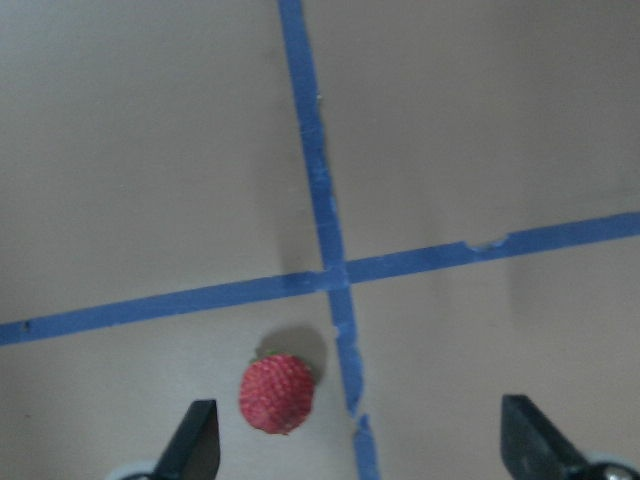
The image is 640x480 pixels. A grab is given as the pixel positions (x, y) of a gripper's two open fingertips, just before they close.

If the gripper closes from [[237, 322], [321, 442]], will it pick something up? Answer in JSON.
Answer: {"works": true}

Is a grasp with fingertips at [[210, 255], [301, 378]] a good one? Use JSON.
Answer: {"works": false, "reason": "finger_hits_object"}

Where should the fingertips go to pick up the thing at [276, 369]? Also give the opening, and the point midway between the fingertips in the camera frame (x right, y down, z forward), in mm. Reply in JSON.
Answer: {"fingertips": [[221, 362], [339, 398]], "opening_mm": 52, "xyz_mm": [-17, 58, 195]}

